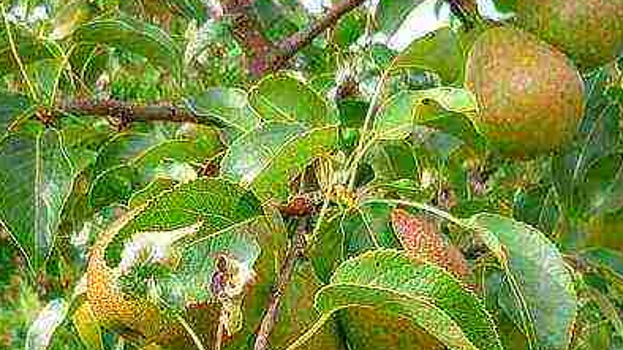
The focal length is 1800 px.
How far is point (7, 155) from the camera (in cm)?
84.4
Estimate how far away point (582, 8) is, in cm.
92.3
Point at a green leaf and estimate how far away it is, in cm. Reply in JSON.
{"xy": [416, 301], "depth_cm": 66.4}
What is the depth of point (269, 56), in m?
1.05
